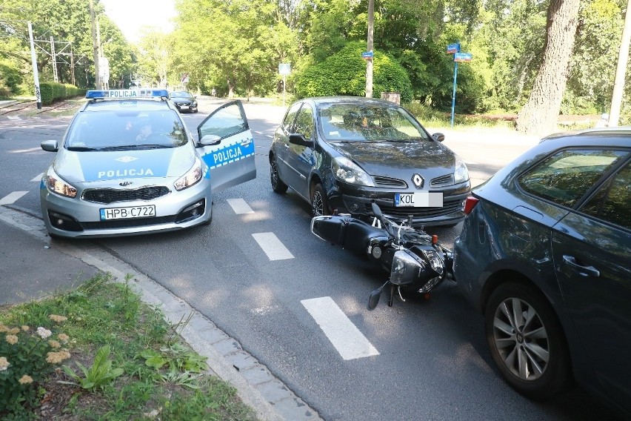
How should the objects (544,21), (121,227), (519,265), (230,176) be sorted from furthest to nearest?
(544,21) → (230,176) → (121,227) → (519,265)

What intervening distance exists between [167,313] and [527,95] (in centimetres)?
5158

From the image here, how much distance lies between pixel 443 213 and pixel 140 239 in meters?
3.62

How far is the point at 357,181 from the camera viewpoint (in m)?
6.02

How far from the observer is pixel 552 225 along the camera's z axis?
3043 mm

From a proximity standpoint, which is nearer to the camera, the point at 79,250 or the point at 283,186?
the point at 79,250

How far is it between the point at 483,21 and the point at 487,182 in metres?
30.4

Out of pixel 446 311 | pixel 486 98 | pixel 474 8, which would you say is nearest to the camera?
pixel 446 311

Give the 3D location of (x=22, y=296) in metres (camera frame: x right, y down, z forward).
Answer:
(-2.45, 0.72, 4.55)

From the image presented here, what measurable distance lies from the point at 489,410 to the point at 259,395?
53.1 inches

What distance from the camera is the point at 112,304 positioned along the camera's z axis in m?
4.23

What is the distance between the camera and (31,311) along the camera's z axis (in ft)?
12.8

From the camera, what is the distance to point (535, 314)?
3.12m

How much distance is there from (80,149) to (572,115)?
140 feet

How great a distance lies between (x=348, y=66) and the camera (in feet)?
106

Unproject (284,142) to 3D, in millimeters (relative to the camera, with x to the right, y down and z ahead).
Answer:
(-490, -1055, 8445)

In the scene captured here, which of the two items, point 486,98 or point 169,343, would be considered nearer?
point 169,343

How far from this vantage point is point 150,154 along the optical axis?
21.7 feet

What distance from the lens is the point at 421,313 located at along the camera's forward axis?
4.58 metres

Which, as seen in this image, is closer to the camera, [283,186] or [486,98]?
[283,186]

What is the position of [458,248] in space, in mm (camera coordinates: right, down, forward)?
(1033, 275, 3910)

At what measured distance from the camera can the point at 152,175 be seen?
245 inches

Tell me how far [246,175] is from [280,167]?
3.16 feet
